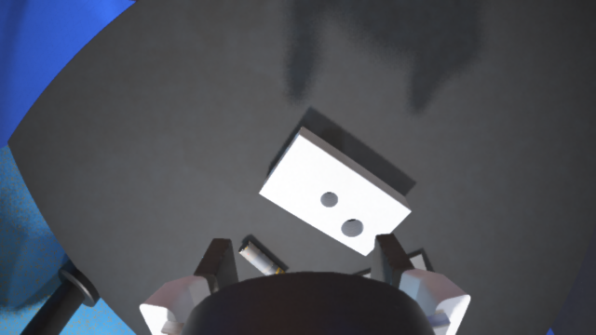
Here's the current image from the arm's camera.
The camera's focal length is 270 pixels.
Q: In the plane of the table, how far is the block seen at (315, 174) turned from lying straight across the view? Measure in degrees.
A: 33 deg
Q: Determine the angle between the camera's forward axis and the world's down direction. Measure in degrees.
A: 24 deg
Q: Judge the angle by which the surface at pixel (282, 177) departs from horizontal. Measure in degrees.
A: 0 deg
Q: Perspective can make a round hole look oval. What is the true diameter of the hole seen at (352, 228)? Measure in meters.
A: 0.02 m
